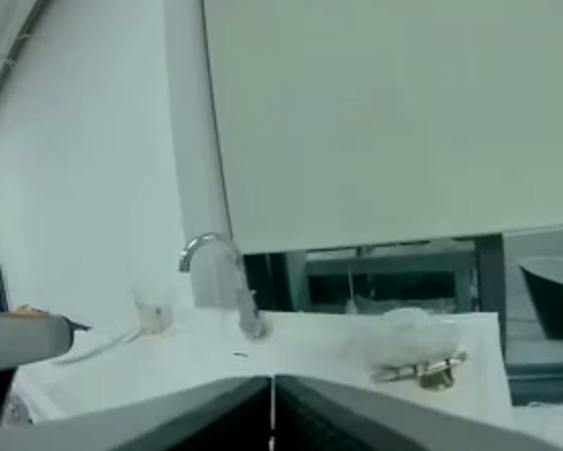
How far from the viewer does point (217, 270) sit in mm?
973

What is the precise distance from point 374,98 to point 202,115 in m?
0.561

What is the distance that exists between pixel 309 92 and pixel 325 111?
7.7 cm

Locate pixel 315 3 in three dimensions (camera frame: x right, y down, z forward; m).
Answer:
(0.101, -0.643, 0.767)

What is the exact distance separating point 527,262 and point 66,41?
255.2 centimetres

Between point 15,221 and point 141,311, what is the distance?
1935 millimetres

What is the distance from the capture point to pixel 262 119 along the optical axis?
35.50 inches

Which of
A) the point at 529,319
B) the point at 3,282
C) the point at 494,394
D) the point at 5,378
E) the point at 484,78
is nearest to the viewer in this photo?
the point at 5,378

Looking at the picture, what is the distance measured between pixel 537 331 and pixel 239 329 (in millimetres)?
1424

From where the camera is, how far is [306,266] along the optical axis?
150.2 centimetres

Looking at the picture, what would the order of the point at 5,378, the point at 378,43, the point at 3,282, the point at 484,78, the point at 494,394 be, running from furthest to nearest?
the point at 3,282
the point at 378,43
the point at 484,78
the point at 494,394
the point at 5,378

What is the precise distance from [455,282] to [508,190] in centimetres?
67.4

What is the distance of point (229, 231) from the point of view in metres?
1.024

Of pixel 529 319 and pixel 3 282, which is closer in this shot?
pixel 529 319

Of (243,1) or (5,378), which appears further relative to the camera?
(243,1)

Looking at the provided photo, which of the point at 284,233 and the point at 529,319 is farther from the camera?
the point at 529,319

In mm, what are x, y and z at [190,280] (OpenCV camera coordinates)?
(-271, 166, 887)

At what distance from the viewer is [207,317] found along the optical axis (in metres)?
0.831

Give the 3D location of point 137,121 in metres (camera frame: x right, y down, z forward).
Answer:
(-0.487, -0.353, 0.948)

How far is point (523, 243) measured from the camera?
146.2 cm

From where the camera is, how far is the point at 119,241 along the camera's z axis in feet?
3.496

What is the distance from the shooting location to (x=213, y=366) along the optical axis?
2.047 ft

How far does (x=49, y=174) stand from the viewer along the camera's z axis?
4.603 ft
